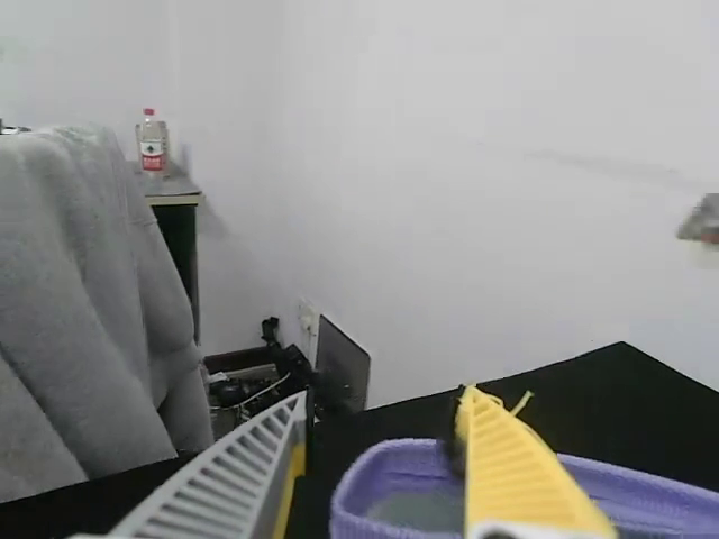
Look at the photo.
Length of the straight line joining pixel (572, 126) and pixel (479, 129)? Report lengths in centimeters. Just the number.
=> 16.4
hey which is further back, pixel (479, 129) or pixel (610, 100)
=> pixel (479, 129)
Estimate the camera's range to pixel (552, 121). Report lengths in centimeters. Just the number.
=> 68.5
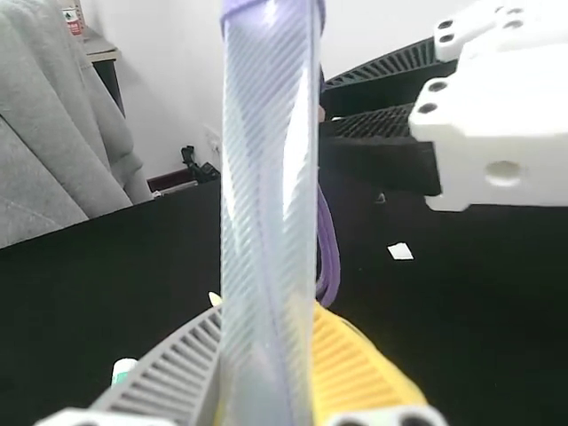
Length of the straight line joining pixel (424, 48) and pixel (297, 90)? Report lengths in centimeters. Just the number.
=> 8.8
hey which is further back, pixel (424, 48) or pixel (207, 304)
=> pixel (207, 304)
Estimate the camera's range to pixel (266, 155). Report lengths in centimeters. Just the number.
=> 13.1
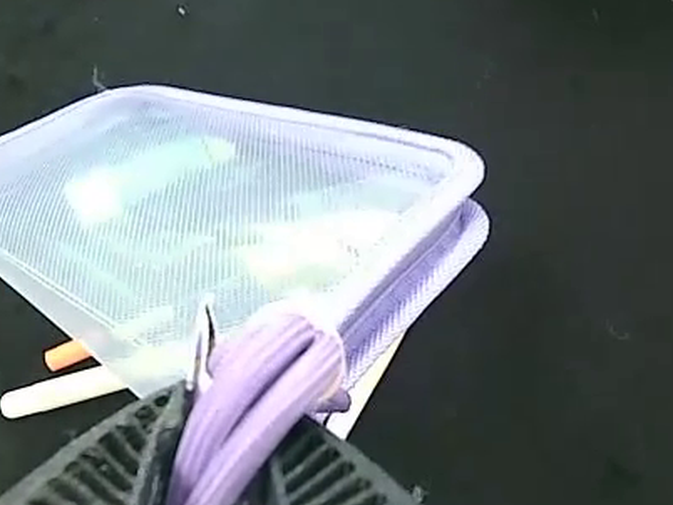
Length of the straight line joining pixel (452, 24) and pixel (196, 47)? Report lengths in centimeters. Just the number.
=> 13.2
hey which is further back, pixel (44, 447) or pixel (196, 47)
=> pixel (196, 47)
Estimate the camera's range to pixel (452, 24). Report lengths in centimeters. Just the number.
=> 40.2
